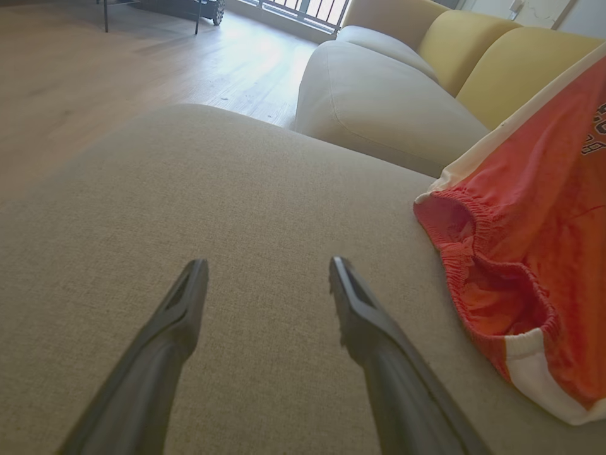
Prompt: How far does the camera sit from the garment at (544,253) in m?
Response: Around 0.267 m.

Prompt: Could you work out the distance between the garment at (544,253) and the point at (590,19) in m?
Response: Around 1.655 m.

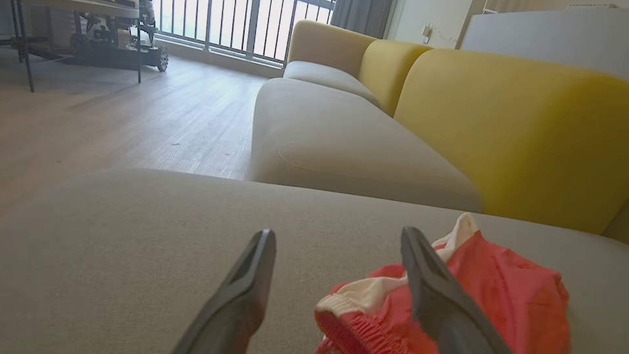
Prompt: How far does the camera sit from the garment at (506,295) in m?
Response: Around 0.294 m.

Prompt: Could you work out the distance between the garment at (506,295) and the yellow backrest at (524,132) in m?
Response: Around 0.589 m.

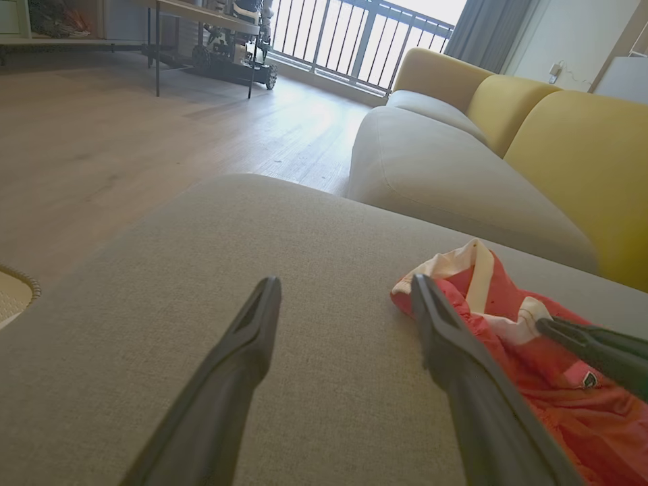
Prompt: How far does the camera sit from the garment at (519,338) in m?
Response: Around 0.232 m.

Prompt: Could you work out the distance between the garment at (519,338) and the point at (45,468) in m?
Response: Around 0.290 m.

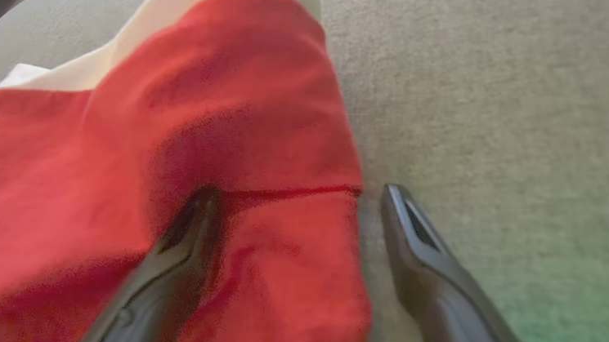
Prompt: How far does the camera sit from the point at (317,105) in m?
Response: Around 0.094 m.

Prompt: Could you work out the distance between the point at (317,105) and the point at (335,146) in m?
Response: Around 0.011 m.

